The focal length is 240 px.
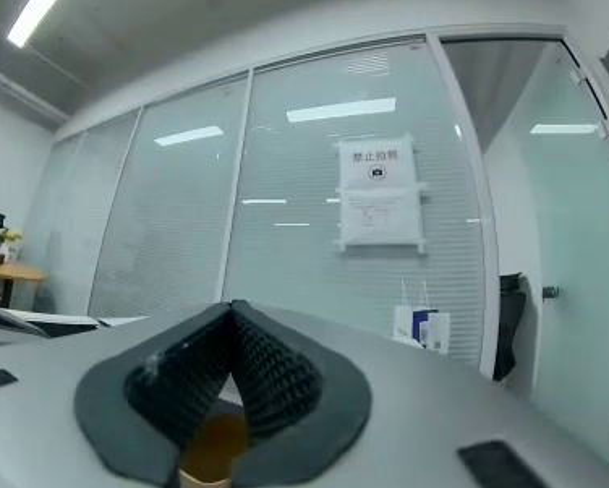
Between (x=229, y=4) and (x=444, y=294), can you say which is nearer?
(x=444, y=294)

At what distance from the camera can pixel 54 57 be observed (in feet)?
5.051

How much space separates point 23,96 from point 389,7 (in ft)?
13.039

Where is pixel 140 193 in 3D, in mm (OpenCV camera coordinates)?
(-1058, -290, 1334)

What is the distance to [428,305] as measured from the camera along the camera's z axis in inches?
35.83

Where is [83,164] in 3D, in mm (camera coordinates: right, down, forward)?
(-2067, -662, 1623)

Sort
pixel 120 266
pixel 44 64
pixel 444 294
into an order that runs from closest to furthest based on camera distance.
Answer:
pixel 444 294 < pixel 120 266 < pixel 44 64

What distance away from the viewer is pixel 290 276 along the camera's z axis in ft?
3.407

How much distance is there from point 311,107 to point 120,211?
55.51 inches

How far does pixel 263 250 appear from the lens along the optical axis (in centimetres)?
108.2

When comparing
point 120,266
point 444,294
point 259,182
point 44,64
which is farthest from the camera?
point 44,64

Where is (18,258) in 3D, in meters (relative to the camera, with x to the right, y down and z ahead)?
(-3.294, 0.437, 1.739)

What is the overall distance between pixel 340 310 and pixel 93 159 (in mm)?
2315

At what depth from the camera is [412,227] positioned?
0.957 meters

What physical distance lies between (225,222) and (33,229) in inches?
105.43

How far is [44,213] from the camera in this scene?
1.705 m

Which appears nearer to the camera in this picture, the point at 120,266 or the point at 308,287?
the point at 308,287

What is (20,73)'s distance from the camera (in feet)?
4.169

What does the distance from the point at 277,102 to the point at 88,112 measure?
247.5 centimetres

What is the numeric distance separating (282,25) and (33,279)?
261.1 centimetres

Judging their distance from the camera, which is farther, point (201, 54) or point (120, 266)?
point (201, 54)

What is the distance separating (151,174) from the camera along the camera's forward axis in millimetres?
1339

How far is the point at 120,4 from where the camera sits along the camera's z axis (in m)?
1.251
